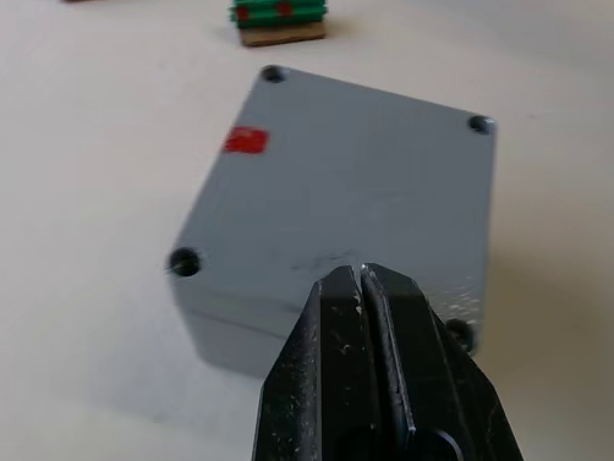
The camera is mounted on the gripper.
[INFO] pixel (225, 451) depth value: 13.8 centimeters
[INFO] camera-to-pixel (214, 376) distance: 15.0 centimeters
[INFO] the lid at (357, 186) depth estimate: 12.4 centimeters
